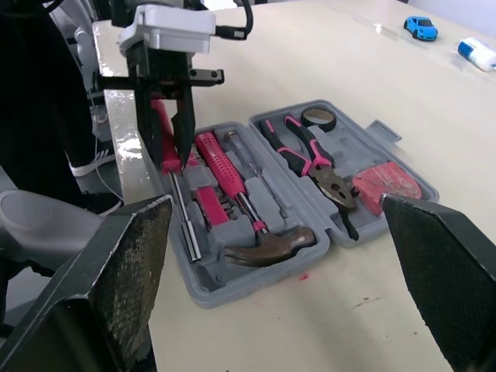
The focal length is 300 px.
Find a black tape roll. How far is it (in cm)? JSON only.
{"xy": [319, 116], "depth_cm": 38.3}
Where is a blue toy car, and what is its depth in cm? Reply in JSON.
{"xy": [422, 30], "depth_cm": 61.8}
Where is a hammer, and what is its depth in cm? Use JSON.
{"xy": [274, 248], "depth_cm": 24.4}
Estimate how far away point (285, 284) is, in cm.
23.3
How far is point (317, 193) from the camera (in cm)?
28.8
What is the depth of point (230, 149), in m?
0.349
